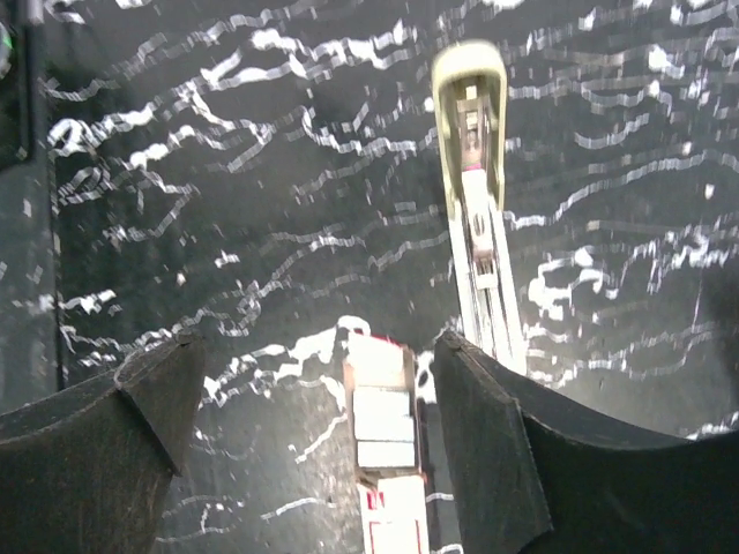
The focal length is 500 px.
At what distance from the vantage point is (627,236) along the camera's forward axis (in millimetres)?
282

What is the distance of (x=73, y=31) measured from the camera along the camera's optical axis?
390mm

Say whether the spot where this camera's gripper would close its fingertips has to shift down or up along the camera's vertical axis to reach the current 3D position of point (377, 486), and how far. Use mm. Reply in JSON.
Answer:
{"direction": "down", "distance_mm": 91}

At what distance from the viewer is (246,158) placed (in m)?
0.336

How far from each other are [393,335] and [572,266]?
0.107m

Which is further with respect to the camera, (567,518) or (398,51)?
(398,51)

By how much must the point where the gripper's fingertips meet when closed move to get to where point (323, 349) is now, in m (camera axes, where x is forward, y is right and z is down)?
(0.153, -0.012, 0.024)

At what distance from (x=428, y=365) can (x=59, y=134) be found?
32.8cm

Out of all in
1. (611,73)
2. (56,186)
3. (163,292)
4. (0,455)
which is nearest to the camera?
(0,455)

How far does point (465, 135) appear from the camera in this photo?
0.224 metres

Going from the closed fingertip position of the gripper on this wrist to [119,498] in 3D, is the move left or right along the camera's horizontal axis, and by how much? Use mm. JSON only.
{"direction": "left", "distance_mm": 30}

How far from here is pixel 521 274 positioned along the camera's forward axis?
28.8 cm

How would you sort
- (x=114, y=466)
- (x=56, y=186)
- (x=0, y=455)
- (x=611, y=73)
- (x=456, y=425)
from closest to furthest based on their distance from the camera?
1. (x=0, y=455)
2. (x=114, y=466)
3. (x=456, y=425)
4. (x=611, y=73)
5. (x=56, y=186)

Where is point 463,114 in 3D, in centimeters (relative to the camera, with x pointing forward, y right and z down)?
(21.2, 3.9, -6.8)

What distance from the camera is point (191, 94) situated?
0.355 m

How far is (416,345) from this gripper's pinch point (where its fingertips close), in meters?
0.151

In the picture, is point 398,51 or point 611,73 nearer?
point 611,73

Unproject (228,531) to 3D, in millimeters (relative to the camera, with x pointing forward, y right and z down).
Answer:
(291, -85, 152)

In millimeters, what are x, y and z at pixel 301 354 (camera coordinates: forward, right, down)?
(303, -41, 47)

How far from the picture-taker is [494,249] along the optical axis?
0.264 meters

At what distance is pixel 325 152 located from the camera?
32.6 cm

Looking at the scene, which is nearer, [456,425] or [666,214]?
[456,425]

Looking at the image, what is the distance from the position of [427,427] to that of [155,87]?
307mm

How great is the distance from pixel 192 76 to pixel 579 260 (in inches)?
11.43

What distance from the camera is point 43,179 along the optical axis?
36.8cm

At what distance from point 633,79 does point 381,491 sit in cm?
27.2

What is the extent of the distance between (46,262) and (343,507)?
0.274 meters
